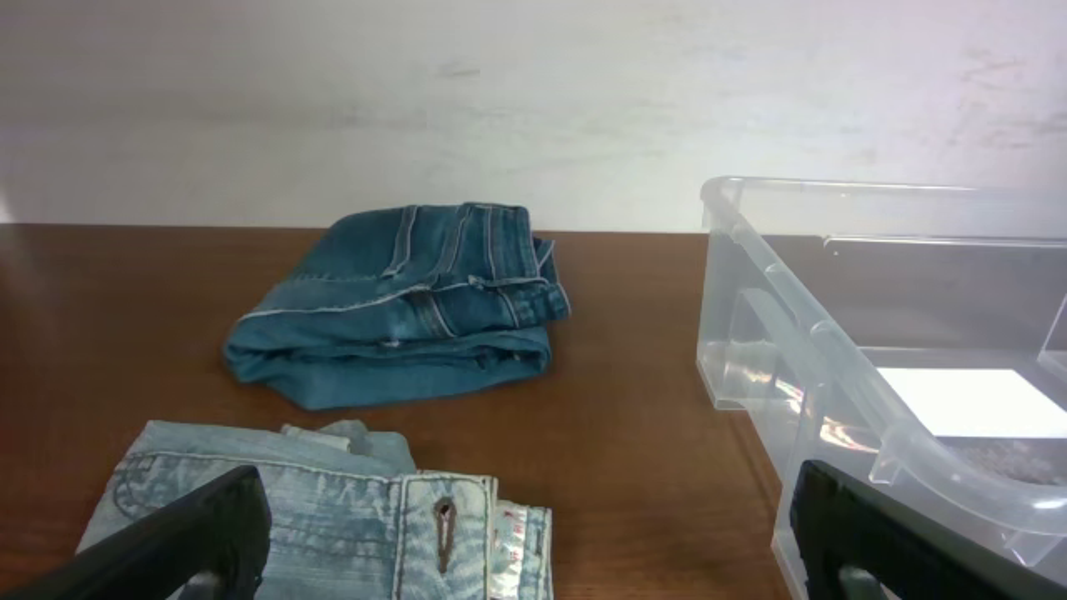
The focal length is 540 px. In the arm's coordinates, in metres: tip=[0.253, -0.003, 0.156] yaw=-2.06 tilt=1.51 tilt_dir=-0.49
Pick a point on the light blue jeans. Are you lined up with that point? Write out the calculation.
Light blue jeans: at (387, 532)
Spot straight below the gripper: below the image
Offset right in the image ≈ -0.057 m
Offset up in the image ≈ 0.086 m
Image right, in the arm's axes = (cos(yaw), sin(yaw)) = (cos(-2.06), sin(-2.06)) = (-0.470, -0.883)
Image up, in the arm's axes = (-sin(yaw), cos(yaw)) = (0.883, -0.470)
Move = offset right · image right + offset up · image up = -0.057 · (-0.470, -0.883) + 0.086 · (0.883, -0.470) = (0.103, 0.010) m
New position = tip + move = (0.253, -0.003) + (0.103, 0.010) = (0.356, 0.007) m
Length of the move = √(0.103² + 0.010²) = 0.103 m
Lined up (within 0.02 m)? 0.103 ≥ 0.02, so no
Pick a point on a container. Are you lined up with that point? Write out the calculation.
Container: at (884, 344)
Spot straight below the gripper: below the image
Offset right in the image ≈ 0.285 m
Offset up in the image ≈ 0.290 m
Image right, in the arm's axes = (cos(yaw), sin(yaw)) = (cos(-2.06), sin(-2.06)) = (-0.470, -0.883)
Image up, in the arm's axes = (-sin(yaw), cos(yaw)) = (0.883, -0.470)
Move = offset right · image right + offset up · image up = 0.285 · (-0.470, -0.883) + 0.290 · (0.883, -0.470) = (0.122, -0.388) m
New position = tip + move = (0.253, -0.003) + (0.122, -0.388) = (0.375, -0.391) m
Length of the move = √(0.122² + (-0.388)²) = 0.407 m
Lined up (within 0.02 m)? 0.407 ≥ 0.02, so no
